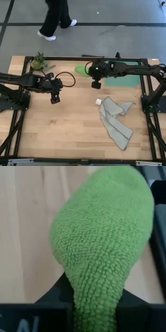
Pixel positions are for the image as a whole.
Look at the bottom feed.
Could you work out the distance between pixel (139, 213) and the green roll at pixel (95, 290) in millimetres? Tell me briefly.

approx 66 millimeters

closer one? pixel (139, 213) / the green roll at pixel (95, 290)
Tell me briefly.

The green roll at pixel (95, 290) is nearer.

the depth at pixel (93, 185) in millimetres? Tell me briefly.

Estimated at 116 millimeters.

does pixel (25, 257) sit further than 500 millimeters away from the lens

no

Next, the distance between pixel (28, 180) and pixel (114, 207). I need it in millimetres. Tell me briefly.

I'd say 211 millimeters.

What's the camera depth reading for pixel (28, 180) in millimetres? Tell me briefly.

252 millimeters from the camera.

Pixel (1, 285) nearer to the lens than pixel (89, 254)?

no

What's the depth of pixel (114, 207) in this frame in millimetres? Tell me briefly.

Pixel (114, 207) sits about 103 millimeters away.

